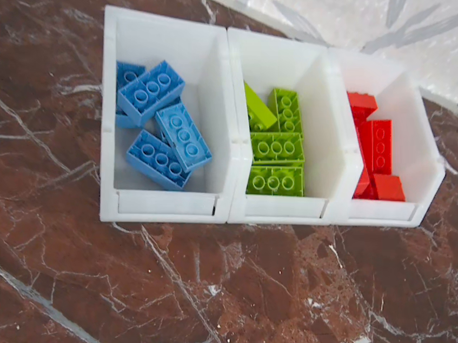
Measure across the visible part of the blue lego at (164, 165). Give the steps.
Physical size ≈ 6.5 cm
Edge pixels: (132, 144), (187, 181)
Size in the image = sqrt((187 - 132)^2 + (181 - 144)^2) = 66 px
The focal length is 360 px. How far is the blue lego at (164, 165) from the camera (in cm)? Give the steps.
Depth = focal length * physical size / size in the image = 360 * 6.5 / 66 = 35.5 cm
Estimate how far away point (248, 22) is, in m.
0.502
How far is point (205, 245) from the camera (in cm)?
37.6
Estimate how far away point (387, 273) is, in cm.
43.1
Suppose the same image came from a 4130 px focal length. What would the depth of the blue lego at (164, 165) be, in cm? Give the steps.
Depth = focal length * physical size / size in the image = 4130 * 6.5 / 66 = 406.7 cm
